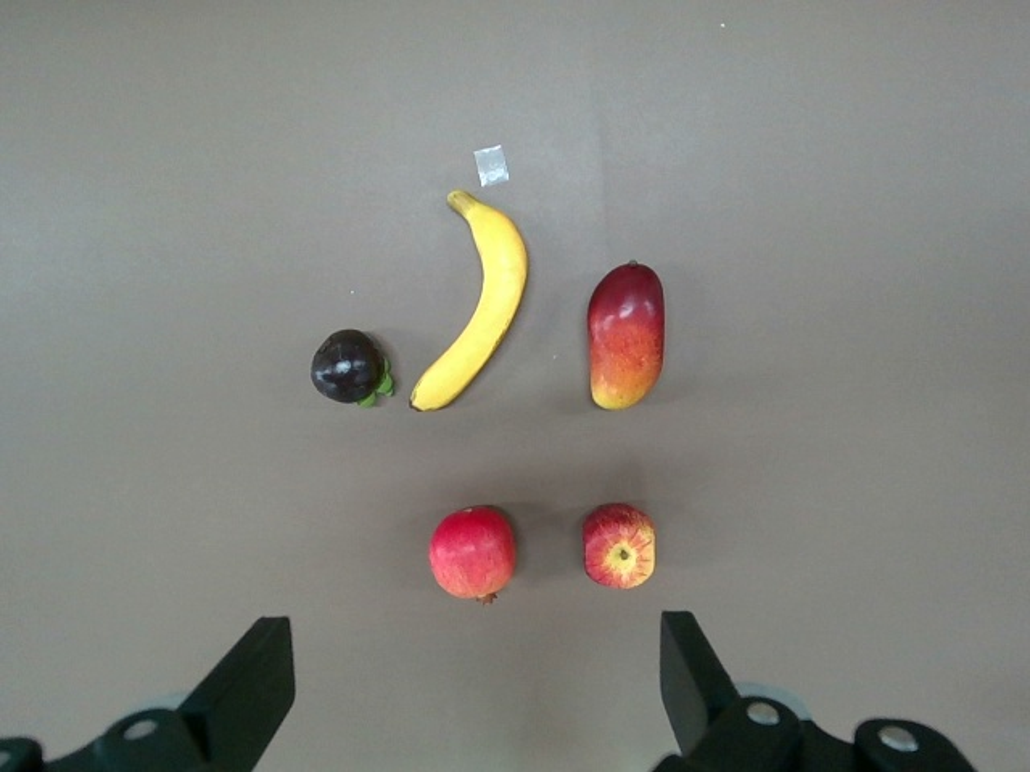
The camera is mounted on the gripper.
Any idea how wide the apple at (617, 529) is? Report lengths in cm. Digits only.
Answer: 5.8
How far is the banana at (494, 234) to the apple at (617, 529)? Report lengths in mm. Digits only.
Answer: 268
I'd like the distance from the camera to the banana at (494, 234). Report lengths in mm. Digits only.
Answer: 512
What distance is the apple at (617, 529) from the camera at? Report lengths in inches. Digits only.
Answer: 20.8
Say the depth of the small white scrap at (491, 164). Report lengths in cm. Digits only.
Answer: 52.5
